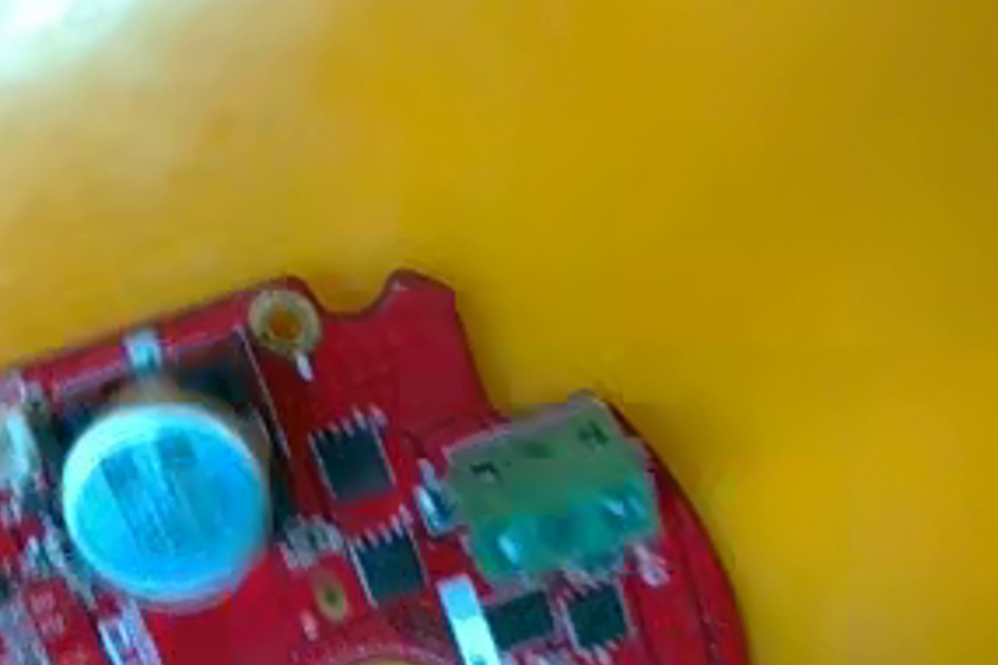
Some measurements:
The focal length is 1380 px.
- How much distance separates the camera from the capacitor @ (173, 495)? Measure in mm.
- about 106 mm
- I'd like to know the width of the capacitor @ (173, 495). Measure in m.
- about 0.016 m
